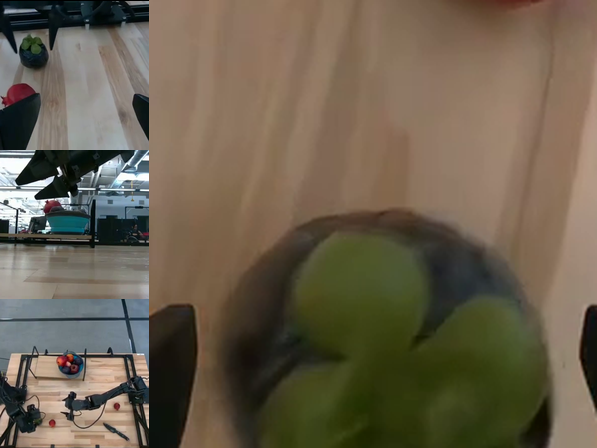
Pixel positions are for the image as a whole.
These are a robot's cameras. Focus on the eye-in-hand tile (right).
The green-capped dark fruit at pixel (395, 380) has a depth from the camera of 10 centimetres.
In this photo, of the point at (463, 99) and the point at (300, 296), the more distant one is the point at (463, 99).
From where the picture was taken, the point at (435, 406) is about 9 centimetres away.
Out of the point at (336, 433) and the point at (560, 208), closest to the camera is the point at (336, 433).
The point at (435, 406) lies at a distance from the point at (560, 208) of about 8 centimetres.
